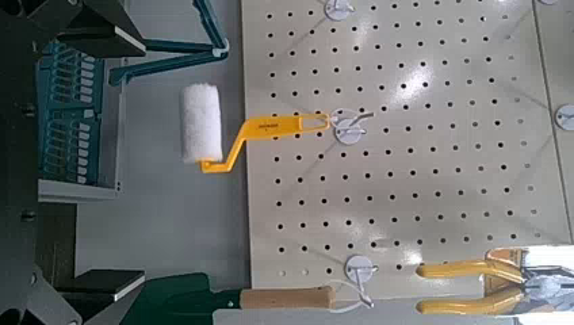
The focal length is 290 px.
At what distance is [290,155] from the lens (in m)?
0.38

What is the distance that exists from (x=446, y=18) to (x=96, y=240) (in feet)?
1.88

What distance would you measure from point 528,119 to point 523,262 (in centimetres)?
20.2

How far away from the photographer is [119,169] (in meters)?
0.28

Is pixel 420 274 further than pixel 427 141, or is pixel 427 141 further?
pixel 427 141

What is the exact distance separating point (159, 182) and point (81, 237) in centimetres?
13.5

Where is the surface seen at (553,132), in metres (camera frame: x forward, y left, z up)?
(0.370, -0.337, 0.041)

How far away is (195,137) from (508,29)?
0.43m

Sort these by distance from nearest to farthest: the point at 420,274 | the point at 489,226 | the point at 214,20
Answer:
the point at 214,20 < the point at 420,274 < the point at 489,226

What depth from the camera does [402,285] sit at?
359 mm

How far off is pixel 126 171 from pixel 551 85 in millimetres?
587

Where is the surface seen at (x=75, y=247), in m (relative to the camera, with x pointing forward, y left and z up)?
(0.417, 0.307, -0.119)

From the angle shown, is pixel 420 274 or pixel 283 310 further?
pixel 283 310

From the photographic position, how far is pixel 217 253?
15.77 inches

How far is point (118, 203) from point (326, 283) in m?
0.31

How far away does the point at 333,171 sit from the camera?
37.8 centimetres

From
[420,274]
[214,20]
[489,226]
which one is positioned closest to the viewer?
[214,20]

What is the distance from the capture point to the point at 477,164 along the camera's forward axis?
37.0 centimetres

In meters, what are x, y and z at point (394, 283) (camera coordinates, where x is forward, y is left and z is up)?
(0.359, -0.131, -0.147)

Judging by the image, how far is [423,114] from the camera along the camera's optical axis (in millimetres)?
380

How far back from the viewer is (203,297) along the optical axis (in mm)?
285

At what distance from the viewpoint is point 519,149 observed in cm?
37.0

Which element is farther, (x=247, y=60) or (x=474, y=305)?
(x=247, y=60)
